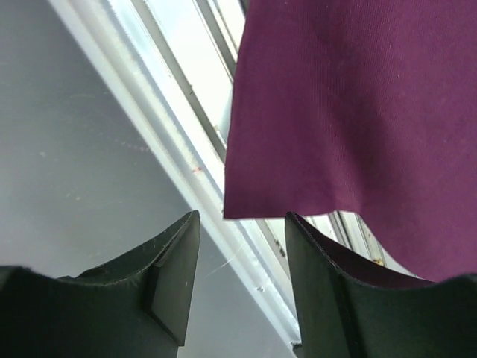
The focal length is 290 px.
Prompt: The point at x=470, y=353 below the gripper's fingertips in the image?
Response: yes

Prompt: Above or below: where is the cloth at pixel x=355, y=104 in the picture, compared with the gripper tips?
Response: above

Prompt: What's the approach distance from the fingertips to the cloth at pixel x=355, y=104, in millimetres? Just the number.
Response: 31

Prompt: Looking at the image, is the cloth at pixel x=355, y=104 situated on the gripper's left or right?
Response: right

